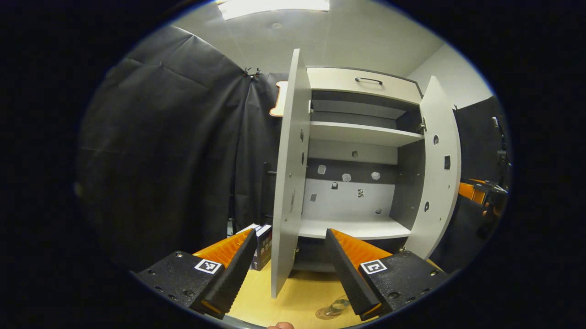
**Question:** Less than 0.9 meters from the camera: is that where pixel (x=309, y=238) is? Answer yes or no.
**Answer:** yes

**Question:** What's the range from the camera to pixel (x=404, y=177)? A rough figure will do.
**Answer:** ~0.53 meters

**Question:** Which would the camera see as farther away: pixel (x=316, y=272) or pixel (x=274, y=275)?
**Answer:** pixel (x=316, y=272)

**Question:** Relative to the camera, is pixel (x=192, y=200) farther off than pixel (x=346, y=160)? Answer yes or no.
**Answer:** no

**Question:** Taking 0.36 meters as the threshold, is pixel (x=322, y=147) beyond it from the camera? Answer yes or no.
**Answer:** yes

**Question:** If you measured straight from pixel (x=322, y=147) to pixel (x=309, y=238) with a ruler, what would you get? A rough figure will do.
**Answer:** ~0.56 meters

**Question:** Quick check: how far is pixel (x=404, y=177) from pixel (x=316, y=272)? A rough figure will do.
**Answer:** ~0.66 meters

